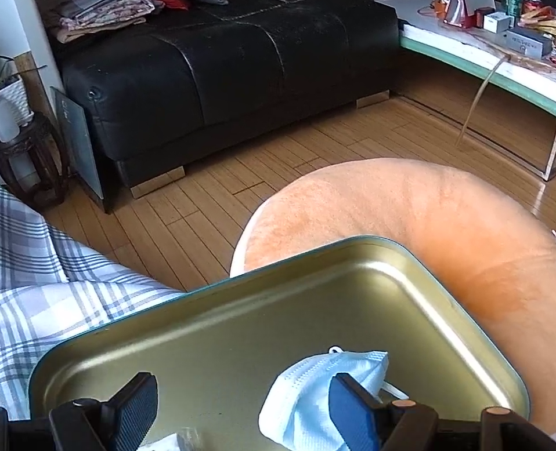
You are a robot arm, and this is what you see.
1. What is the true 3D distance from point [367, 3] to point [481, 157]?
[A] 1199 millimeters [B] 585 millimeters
B
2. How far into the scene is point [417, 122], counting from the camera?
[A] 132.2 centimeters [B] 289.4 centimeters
A
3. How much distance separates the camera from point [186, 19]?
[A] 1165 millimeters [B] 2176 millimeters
A
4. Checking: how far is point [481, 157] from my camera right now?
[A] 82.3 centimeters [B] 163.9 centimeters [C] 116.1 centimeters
C
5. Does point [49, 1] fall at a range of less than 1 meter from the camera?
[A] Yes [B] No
B
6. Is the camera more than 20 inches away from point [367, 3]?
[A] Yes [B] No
A
